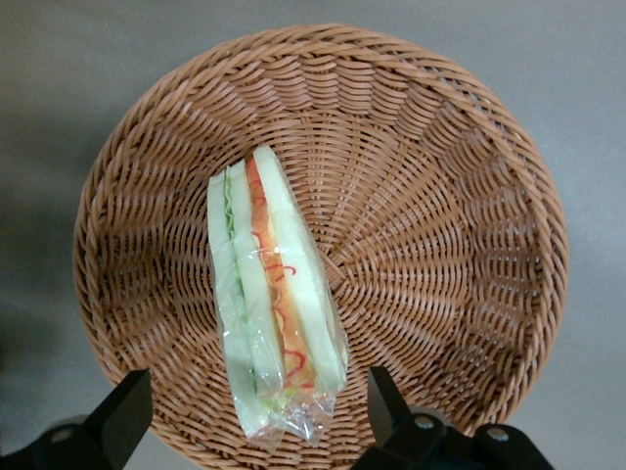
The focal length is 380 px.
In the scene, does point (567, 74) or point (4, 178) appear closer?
point (567, 74)

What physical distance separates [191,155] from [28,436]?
28.3 cm

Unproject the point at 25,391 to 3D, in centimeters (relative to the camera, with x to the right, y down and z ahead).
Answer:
(-23.8, 12.4, 31.0)

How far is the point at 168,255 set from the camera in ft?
0.878

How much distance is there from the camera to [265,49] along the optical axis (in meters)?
0.198

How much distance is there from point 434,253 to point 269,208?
12.2cm

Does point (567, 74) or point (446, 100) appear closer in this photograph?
point (446, 100)

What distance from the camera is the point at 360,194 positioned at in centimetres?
25.0

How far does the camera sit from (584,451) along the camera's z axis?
30.7 cm

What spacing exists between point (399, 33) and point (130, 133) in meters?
0.178

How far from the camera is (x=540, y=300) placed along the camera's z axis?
218 millimetres

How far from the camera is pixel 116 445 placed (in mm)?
117

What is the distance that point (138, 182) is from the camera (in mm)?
232

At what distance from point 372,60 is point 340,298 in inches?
5.98

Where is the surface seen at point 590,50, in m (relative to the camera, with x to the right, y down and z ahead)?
(0.178, -0.123, 0.245)

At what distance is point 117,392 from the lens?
12.5 cm

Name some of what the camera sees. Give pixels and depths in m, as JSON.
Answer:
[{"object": "sandwich", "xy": [273, 305], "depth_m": 0.180}, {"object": "basket", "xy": [461, 176], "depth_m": 0.242}]

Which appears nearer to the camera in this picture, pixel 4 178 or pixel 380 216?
pixel 380 216
